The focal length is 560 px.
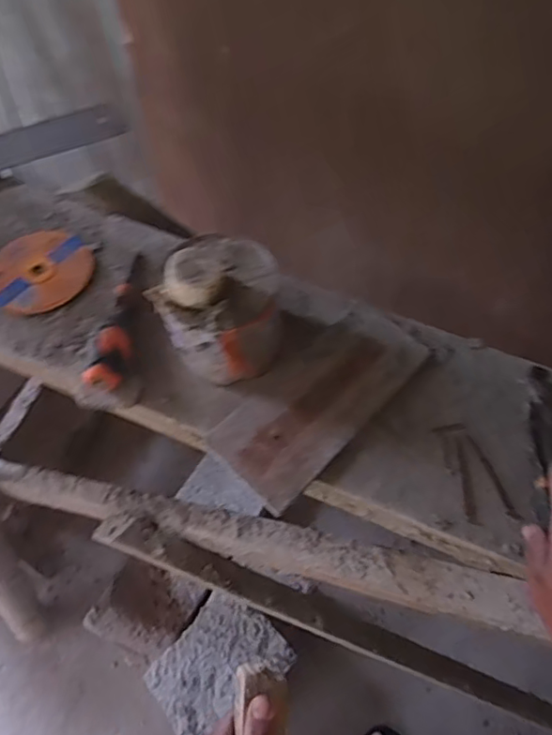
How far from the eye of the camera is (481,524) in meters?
0.44

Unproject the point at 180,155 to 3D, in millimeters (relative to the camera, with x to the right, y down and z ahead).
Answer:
(-179, -404, 1129)

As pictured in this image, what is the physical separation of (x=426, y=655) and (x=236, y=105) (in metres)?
0.95

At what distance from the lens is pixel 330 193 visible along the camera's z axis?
1.10 meters

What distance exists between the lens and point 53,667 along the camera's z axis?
127.5cm

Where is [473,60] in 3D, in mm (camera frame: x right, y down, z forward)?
(286, -441, 828)

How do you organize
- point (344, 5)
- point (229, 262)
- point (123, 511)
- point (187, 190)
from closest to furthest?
point (229, 262) → point (123, 511) → point (344, 5) → point (187, 190)

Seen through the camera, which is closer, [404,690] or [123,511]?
[123,511]

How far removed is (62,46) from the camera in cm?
126.0

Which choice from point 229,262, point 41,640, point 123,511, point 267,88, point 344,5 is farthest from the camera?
point 41,640

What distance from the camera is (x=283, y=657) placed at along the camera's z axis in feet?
3.60

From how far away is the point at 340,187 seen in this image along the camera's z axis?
1.08m

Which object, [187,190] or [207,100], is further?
[187,190]

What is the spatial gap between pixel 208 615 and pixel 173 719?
194 millimetres

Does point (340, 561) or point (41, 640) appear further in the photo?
point (41, 640)

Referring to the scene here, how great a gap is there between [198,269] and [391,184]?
699mm

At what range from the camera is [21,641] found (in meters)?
1.29

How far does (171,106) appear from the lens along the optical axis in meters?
1.06

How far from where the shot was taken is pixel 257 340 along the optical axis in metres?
0.48

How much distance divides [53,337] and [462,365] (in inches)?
15.12

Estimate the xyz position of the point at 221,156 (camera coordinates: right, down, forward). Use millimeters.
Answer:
(-101, -400, 1117)

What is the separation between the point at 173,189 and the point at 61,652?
1.06 meters

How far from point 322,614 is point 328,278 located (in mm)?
728
